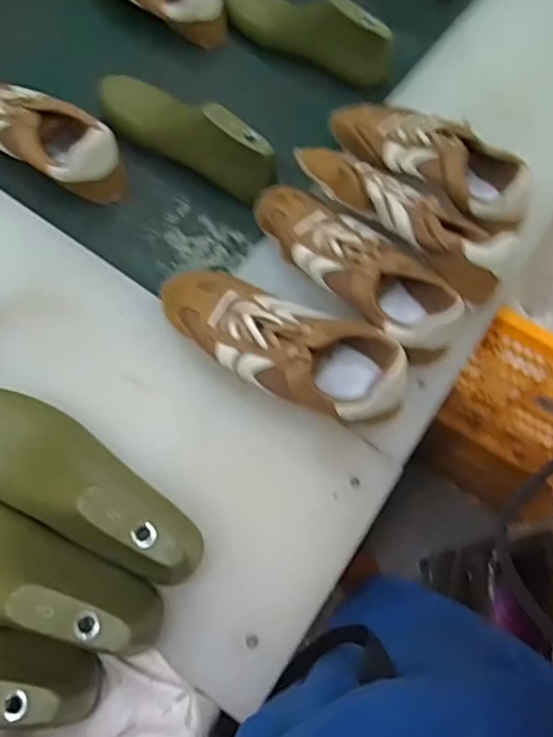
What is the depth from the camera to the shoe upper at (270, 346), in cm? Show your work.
Opposite edges: (160, 299), (405, 392)
Physical span across the view ≈ 24.0 cm
Apparent span = sqrt((405 - 160)^2 + (392 - 299)^2) = 262 px
Focal length ≈ 580 px
Distance from the camera = focal length * physical span / apparent span = 580 * 24.0 / 262 = 53.1 cm
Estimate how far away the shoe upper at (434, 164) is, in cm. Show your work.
Opposite edges: (332, 112), (524, 216)
Physical span across the view ≈ 23.9 cm
Apparent span = sqrt((524 - 332)^2 + (216 - 112)^2) = 218 px
Distance from the camera = focal length * physical span / apparent span = 580 * 23.9 / 218 = 63.6 cm
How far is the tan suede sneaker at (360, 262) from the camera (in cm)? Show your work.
Opposite edges: (264, 193), (451, 336)
Physical span across the view ≈ 23.3 cm
Apparent span = sqrt((451 - 264)^2 + (336 - 193)^2) = 235 px
Distance from the camera = focal length * physical span / apparent span = 580 * 23.3 / 235 = 57.5 cm
